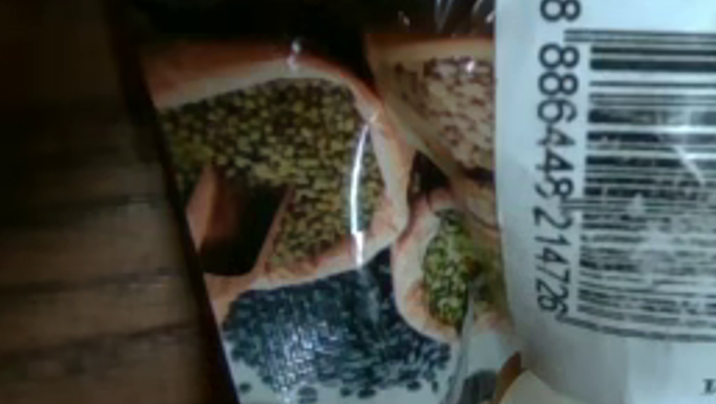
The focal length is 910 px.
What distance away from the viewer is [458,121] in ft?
0.245

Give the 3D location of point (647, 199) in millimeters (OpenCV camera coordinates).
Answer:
(25, 0, 76)

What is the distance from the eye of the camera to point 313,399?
0.254 ft

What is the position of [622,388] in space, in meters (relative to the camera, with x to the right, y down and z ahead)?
(0.025, 0.018, 0.082)

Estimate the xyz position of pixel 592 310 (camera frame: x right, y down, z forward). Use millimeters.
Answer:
(21, 10, 80)

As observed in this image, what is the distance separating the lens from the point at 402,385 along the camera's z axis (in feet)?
0.259

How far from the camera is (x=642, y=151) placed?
7.4 cm

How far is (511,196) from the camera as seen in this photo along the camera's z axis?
0.255 ft

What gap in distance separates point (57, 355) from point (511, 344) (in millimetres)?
38

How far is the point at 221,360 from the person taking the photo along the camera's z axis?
0.249ft

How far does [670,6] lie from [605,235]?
20 millimetres

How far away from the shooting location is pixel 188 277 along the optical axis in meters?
0.074

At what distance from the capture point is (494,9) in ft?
0.235

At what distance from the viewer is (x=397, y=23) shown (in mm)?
72

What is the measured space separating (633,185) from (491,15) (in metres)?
0.019

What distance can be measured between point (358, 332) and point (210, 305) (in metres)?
0.012

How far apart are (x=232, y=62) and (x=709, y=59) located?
0.037 metres
